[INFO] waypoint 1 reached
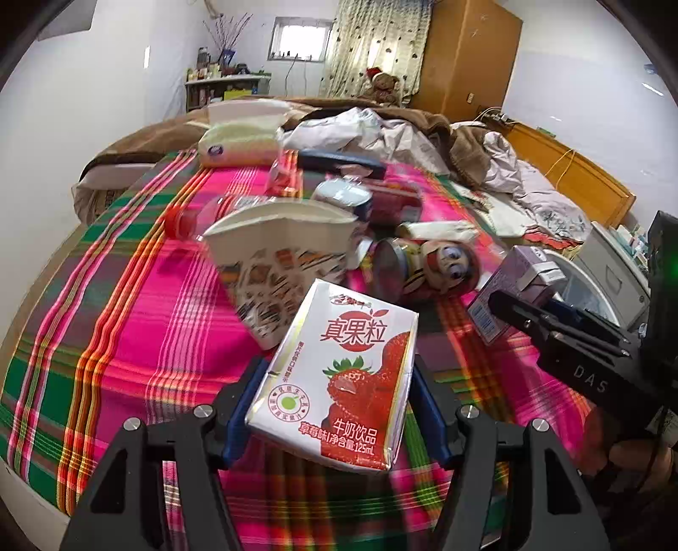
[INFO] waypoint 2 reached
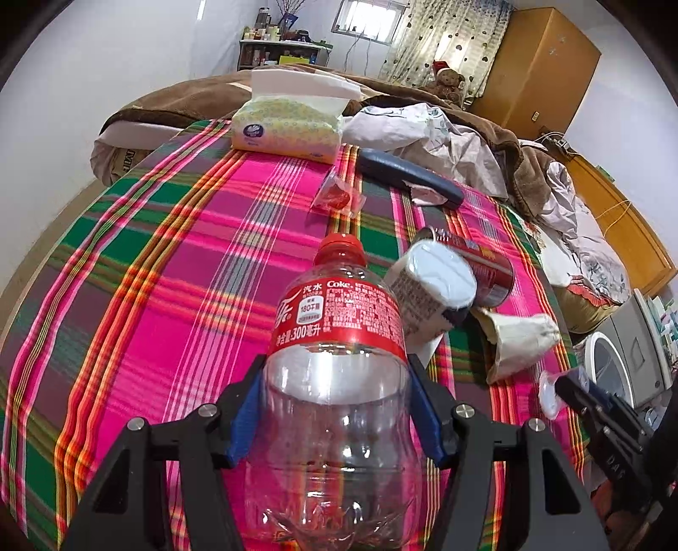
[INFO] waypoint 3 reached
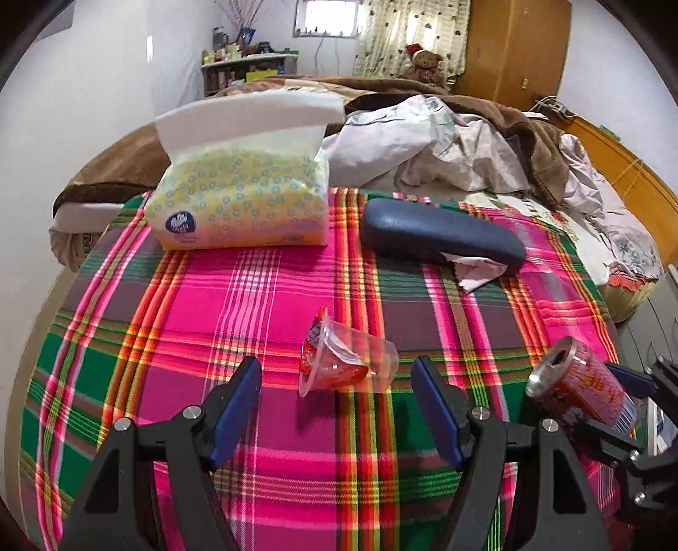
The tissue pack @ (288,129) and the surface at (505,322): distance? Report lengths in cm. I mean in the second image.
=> Approximately 29.0 cm.
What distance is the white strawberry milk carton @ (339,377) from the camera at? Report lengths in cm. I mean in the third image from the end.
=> Approximately 9.0 cm.
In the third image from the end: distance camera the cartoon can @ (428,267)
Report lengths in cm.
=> Approximately 17.8 cm.
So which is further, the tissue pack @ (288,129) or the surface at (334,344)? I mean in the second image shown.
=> The tissue pack @ (288,129).
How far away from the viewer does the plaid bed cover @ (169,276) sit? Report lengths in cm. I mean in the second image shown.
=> Approximately 15.4 cm.
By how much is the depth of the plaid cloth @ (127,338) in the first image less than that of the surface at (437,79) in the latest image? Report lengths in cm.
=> 139.8 cm.
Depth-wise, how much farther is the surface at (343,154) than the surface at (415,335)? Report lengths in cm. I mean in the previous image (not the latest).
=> Approximately 17.2 cm.
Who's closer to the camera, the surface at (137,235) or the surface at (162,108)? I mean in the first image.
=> The surface at (137,235).
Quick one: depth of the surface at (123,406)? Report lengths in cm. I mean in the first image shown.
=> Approximately 10.6 cm.
